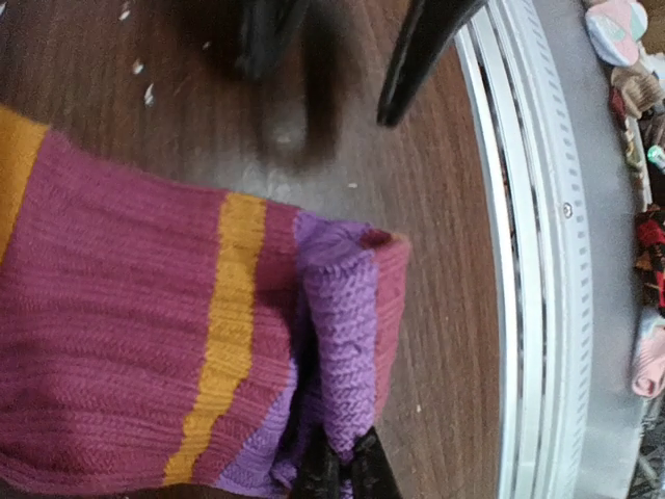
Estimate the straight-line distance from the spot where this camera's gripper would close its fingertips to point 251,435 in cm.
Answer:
3.1

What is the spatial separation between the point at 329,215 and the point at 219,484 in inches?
3.32

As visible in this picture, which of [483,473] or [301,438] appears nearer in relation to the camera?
[301,438]

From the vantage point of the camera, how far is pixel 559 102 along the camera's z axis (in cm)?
20.4

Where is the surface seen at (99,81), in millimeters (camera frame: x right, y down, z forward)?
(-64, -47, 69)

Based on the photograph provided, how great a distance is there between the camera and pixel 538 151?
17.9 centimetres

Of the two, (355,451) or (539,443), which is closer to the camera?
(355,451)

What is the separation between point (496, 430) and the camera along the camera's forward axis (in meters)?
0.152

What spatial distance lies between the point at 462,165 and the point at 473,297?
5.7 centimetres

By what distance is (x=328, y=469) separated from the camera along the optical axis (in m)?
0.071

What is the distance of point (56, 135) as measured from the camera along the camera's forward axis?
0.063m

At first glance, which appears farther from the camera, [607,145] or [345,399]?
[607,145]

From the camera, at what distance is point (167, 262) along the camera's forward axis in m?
0.071

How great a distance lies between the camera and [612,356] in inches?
10.05

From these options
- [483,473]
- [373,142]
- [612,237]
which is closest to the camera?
[373,142]

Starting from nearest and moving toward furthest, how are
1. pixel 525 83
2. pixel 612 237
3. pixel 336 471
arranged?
pixel 336 471
pixel 525 83
pixel 612 237

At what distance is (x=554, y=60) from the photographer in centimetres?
21.1

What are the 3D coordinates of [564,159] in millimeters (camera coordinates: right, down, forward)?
(151, -68, 197)

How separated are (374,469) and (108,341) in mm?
64

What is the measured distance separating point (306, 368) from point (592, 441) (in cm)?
32.3

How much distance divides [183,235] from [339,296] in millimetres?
38

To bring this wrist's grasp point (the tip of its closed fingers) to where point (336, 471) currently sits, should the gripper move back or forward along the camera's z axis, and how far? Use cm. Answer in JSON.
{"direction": "back", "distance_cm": 2.1}

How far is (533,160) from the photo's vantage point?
17.5 centimetres

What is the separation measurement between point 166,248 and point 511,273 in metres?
0.150

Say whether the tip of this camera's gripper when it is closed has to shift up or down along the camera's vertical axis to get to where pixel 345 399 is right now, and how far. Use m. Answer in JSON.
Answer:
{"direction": "up", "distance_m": 0.022}

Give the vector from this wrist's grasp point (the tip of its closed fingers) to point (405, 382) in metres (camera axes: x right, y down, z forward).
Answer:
(0.022, -0.009, 0.026)

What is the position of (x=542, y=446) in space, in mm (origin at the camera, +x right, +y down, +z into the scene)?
(133, 123, 182)
